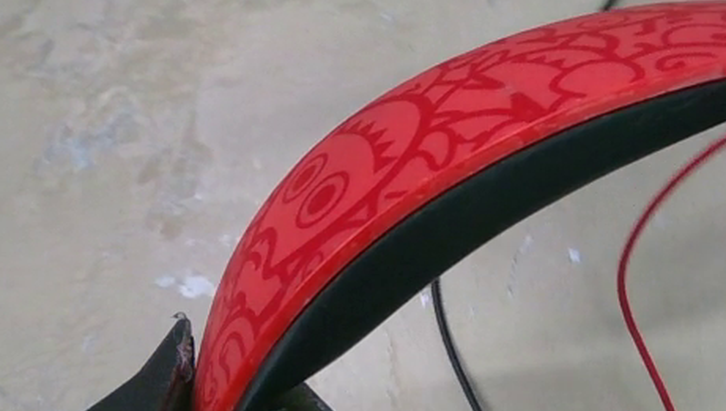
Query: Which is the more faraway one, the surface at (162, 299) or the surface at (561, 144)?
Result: The surface at (162, 299) lies farther out.
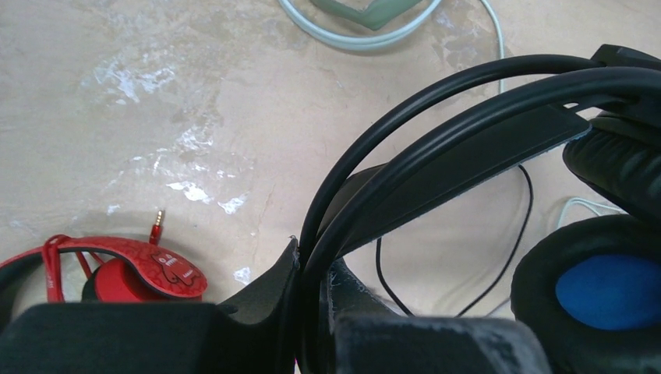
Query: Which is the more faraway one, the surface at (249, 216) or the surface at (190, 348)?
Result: The surface at (249, 216) lies farther out.
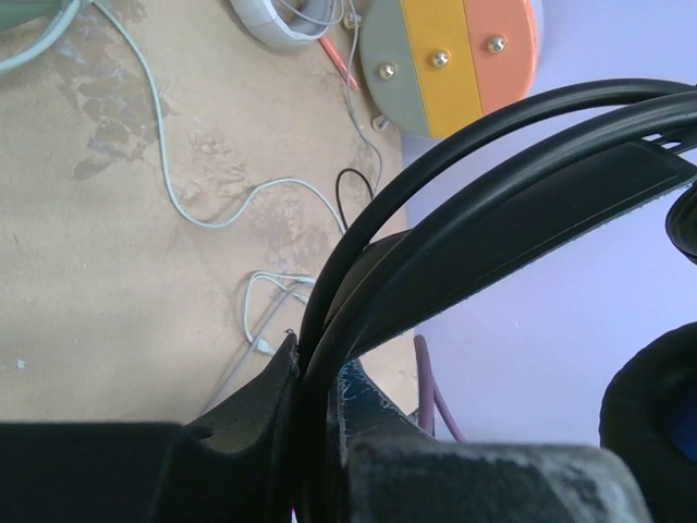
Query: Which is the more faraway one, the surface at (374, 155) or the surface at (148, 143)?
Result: The surface at (374, 155) lies farther out.
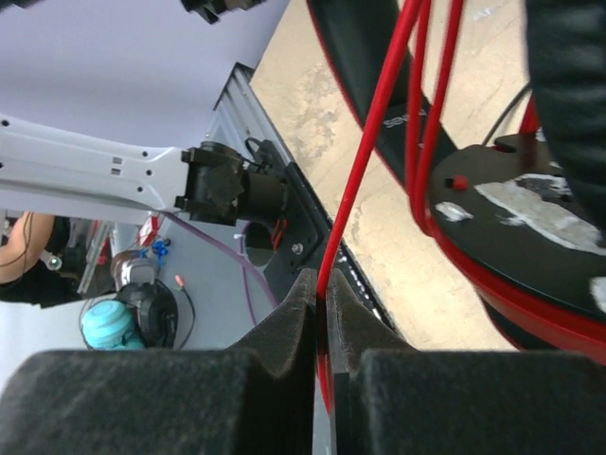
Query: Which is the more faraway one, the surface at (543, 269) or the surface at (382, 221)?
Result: The surface at (382, 221) lies farther out.
